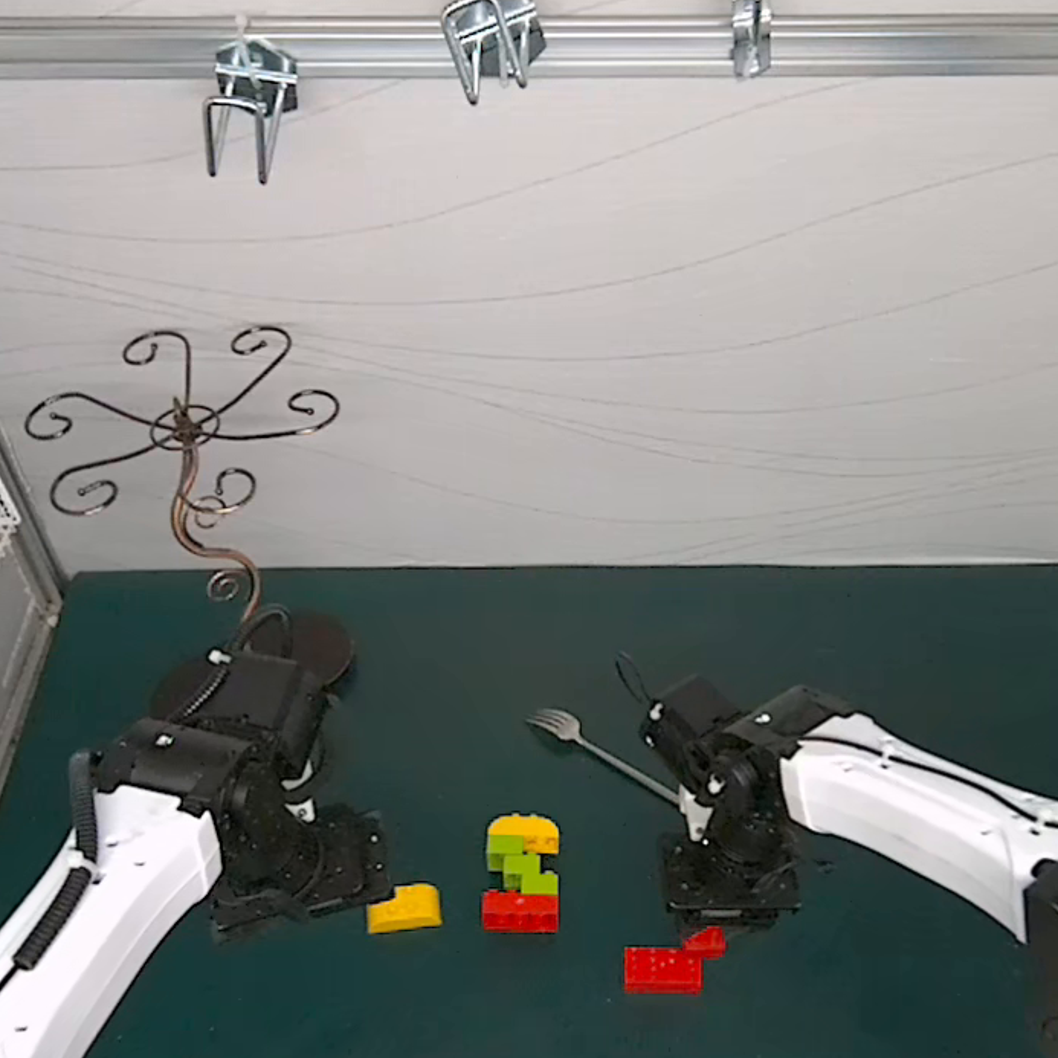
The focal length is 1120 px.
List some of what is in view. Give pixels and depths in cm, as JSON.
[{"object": "small red brick", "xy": [507, 912], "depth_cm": 95.9}, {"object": "silver metal spoon", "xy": [548, 719], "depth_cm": 110.7}, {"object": "brown metal hook stand", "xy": [315, 652], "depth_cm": 113.9}]
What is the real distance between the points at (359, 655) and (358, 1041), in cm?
40.9
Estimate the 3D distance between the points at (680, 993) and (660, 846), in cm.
16.4
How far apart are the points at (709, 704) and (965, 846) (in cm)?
24.3
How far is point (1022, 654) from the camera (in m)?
1.192
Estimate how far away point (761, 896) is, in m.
0.826
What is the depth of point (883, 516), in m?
1.213
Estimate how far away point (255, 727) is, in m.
0.651
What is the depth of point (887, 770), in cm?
62.5
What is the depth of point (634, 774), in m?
1.073
